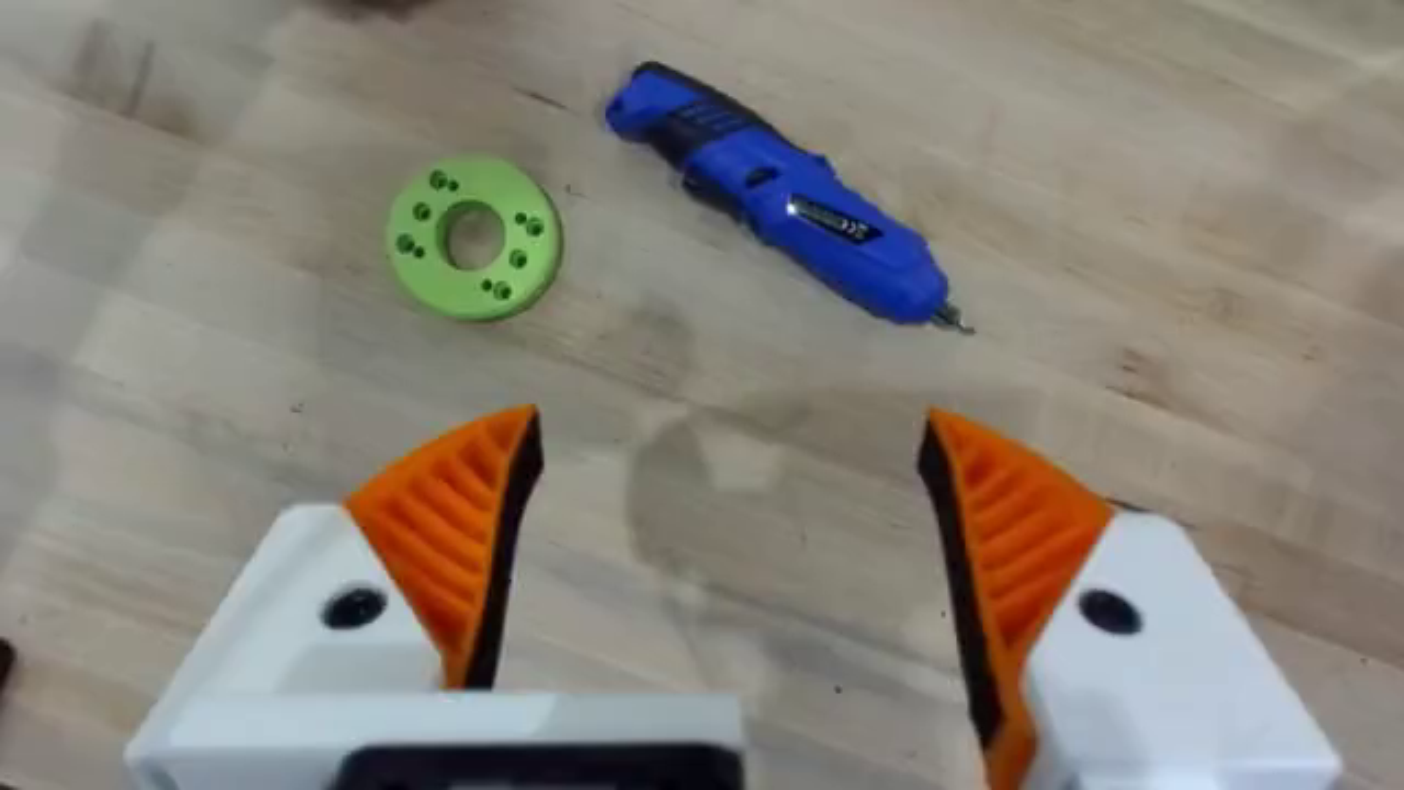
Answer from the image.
1. How wide is the screwdriver, for grasping purposes?
5.2 cm
2. The screwdriver — depth?
40.7 cm
3. Sanity check: how long is the screwdriver really?
21.8 cm
